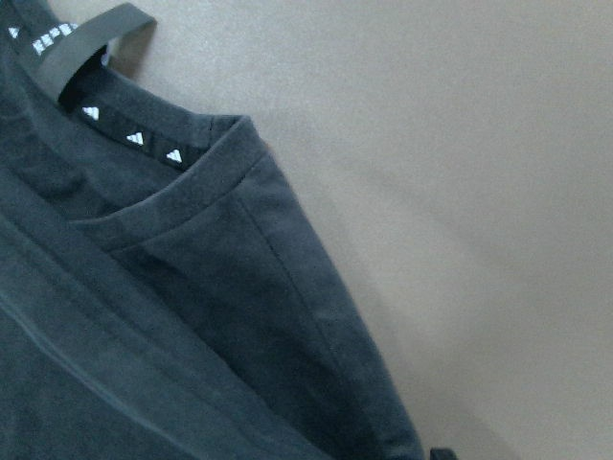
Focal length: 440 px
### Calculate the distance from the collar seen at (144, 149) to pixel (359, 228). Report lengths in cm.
9.1cm

